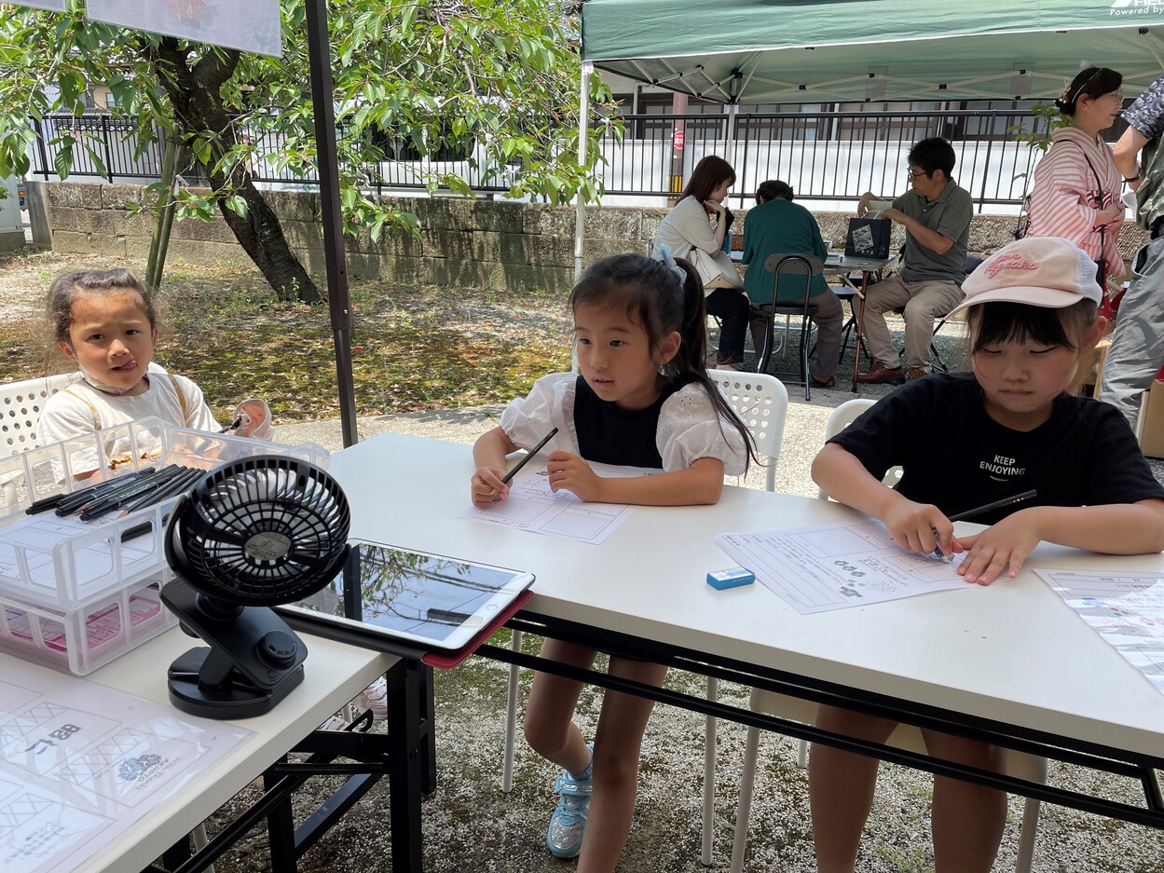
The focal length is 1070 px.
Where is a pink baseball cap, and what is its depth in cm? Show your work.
Position in the image: (1033, 275)
Edge pixels: (963, 283), (1094, 270)
Span in the image = sqrt((1094 - 963)**2 + (283 - 270)**2) = 132 px
Physical span ~ 15.2 cm
Distance = focal length * physical span / span in the image = 1070 * 15.2 / 132 = 123.2 cm
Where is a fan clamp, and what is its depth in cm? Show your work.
Position in the image: (249, 577)
Edge pixels: (212, 716), (281, 456)
Span in the image = sqrt((281 - 212)**2 + (716 - 456)**2) = 269 px
Physical span ~ 20.9 cm
Distance = focal length * physical span / span in the image = 1070 * 20.9 / 269 = 83.1 cm
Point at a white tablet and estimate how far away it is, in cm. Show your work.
Position in the image: (414, 596)
Edge pixels: (276, 607), (532, 582)
Span in the image = sqrt((532 - 276)**2 + (607 - 582)**2) = 257 px
Physical span ~ 23.9 cm
Distance = focal length * physical span / span in the image = 1070 * 23.9 / 257 = 99.5 cm
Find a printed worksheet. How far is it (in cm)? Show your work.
Position in the image: (838, 565)
Edge pixels: (718, 544), (968, 586)
Span in the image = sqrt((968 - 718)**2 + (586 - 544)**2) = 254 px
Physical span ~ 26.2 cm
Distance = focal length * physical span / span in the image = 1070 * 26.2 / 254 = 110.4 cm
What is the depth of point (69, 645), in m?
0.859
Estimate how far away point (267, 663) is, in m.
0.838
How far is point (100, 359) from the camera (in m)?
1.518
